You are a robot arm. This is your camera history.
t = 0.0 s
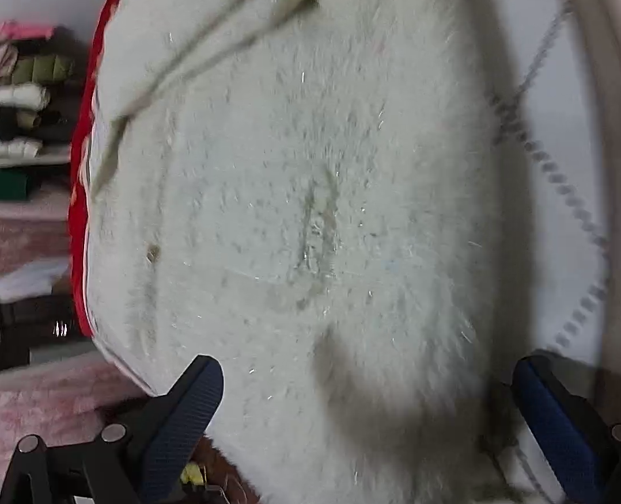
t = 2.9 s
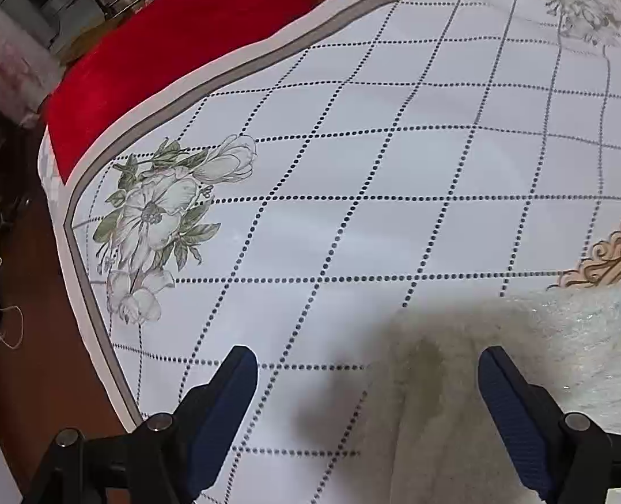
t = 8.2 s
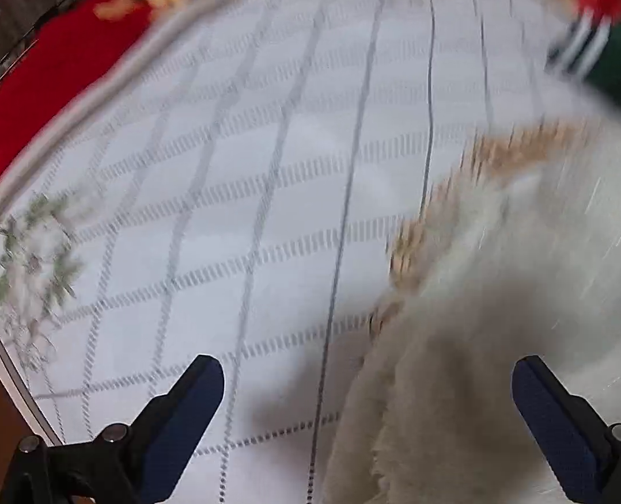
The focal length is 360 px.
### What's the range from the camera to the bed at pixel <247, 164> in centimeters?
25.9

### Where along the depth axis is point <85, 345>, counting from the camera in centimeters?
22.0

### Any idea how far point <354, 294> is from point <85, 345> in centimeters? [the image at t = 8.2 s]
20.6

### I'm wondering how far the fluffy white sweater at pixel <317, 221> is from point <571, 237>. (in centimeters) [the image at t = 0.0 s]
10.5

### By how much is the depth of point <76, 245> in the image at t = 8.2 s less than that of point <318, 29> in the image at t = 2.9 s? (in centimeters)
5.4

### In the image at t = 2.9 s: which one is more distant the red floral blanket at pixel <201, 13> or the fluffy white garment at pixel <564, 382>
red floral blanket

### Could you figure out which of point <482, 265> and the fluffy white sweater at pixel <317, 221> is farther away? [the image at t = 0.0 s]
fluffy white sweater at pixel <317, 221>

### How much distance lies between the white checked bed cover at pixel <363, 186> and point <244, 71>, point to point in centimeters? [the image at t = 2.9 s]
16.9

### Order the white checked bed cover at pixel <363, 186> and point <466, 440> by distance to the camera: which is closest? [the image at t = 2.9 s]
point <466, 440>

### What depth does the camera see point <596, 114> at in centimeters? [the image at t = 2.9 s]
21.7

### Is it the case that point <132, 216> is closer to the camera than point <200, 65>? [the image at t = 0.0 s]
No

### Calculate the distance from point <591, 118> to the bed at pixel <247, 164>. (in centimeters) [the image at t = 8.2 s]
34.0

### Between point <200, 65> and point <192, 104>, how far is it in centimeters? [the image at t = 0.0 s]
3.2

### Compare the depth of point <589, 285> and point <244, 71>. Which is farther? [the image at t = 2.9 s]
point <244, 71>

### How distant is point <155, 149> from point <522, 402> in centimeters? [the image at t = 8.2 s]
30.0

